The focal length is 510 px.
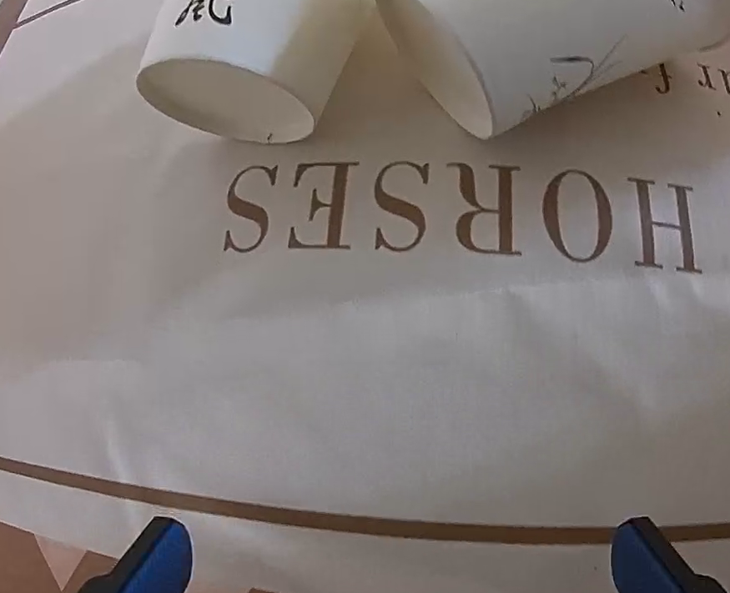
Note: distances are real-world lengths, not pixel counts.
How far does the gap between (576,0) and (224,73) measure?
8.7 cm

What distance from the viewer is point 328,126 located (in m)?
0.16

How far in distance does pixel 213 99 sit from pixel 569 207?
0.351 ft

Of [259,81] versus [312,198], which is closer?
[259,81]

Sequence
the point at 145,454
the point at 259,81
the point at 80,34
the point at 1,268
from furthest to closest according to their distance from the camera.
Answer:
the point at 80,34
the point at 1,268
the point at 145,454
the point at 259,81

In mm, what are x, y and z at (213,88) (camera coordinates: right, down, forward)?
(-41, -57, 128)

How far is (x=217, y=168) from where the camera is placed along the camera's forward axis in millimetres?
164

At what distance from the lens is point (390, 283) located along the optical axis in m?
0.14

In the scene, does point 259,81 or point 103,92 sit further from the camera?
point 103,92

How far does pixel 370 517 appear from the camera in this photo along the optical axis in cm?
12.8

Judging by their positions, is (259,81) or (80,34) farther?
(80,34)

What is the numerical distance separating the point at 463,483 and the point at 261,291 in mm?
79

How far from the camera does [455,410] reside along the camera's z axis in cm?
13.2

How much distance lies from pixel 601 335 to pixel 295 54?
4.31 inches

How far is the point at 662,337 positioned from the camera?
12.7 centimetres

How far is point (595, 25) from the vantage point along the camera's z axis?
0.10 meters

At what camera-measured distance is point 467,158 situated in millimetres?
150

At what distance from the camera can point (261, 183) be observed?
6.27 inches

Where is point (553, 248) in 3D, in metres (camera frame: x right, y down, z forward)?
(0.053, -0.015, 0.139)

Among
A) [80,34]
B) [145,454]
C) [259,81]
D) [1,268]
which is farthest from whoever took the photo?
[80,34]

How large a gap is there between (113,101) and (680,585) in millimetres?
240

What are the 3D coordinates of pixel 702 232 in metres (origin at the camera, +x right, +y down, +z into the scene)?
(0.103, -0.024, 0.133)

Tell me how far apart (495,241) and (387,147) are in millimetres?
45
